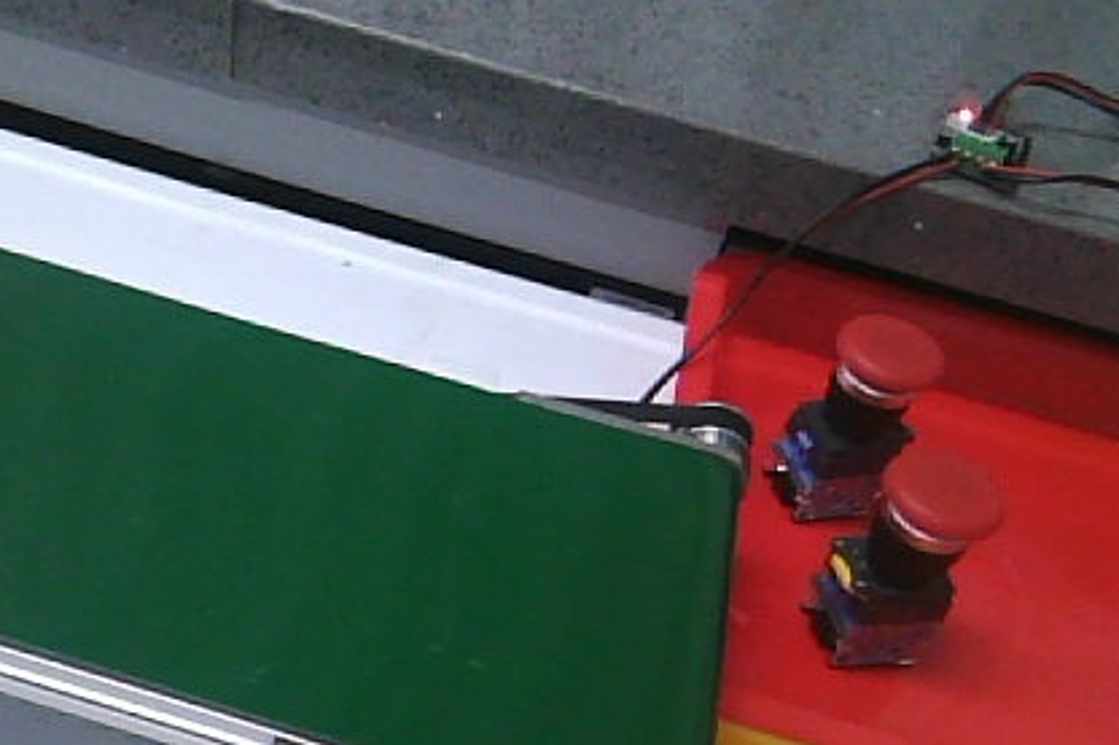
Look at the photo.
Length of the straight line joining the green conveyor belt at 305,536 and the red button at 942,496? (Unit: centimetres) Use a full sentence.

The actual distance between the green conveyor belt at 305,536 and the red button at 942,496 is close to 20.1 centimetres.

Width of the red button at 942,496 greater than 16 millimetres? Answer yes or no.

yes

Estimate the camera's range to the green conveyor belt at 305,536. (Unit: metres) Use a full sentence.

The distance from the camera to the green conveyor belt at 305,536 is 0.378 metres.

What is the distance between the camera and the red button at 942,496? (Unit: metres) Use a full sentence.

The red button at 942,496 is at a depth of 0.416 metres.

